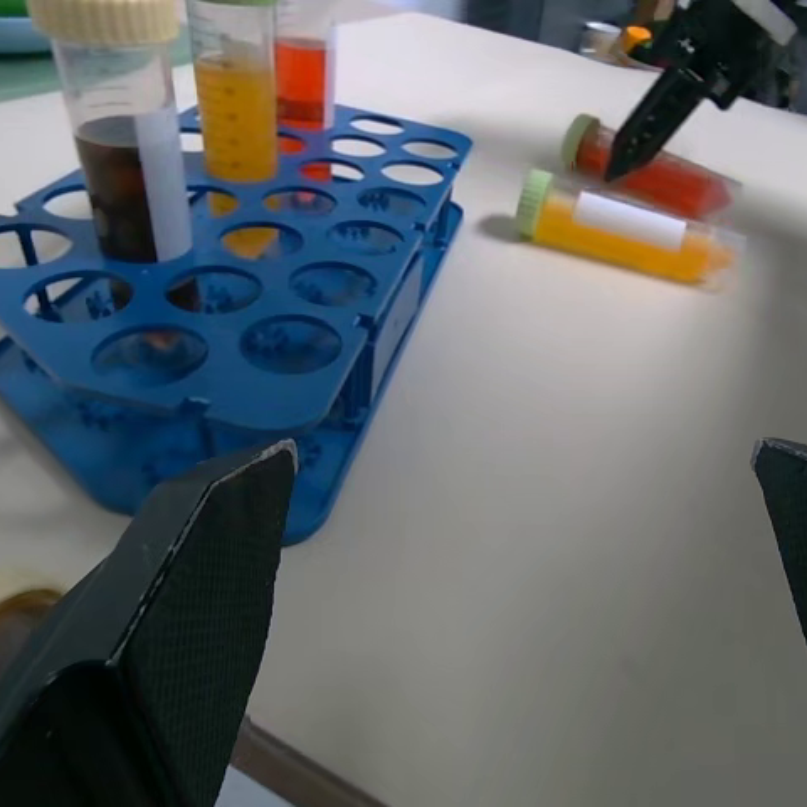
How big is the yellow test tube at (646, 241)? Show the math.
Physical span ≈ 11.1 cm
Edges: (520, 200), (723, 266)
Span in pixels = √((723 - 520)² + (266 - 200)²) = 213 px
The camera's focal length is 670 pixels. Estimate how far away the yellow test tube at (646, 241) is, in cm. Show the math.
Distance = focal length × physical span / span in pixels = 670 × 11.1 / 213 = 34.9 cm
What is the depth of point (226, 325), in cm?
18.6
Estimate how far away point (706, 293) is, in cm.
34.0
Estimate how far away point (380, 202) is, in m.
0.275
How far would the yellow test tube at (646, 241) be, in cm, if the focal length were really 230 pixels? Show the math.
Distance = focal length × physical span / span in pixels = 230 × 11.1 / 213 = 12.0 cm
